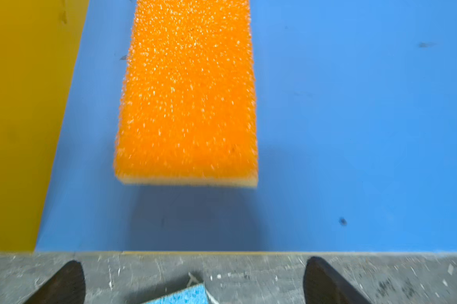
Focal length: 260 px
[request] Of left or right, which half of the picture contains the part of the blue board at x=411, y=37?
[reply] right
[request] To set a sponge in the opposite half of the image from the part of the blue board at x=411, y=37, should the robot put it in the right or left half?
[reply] left
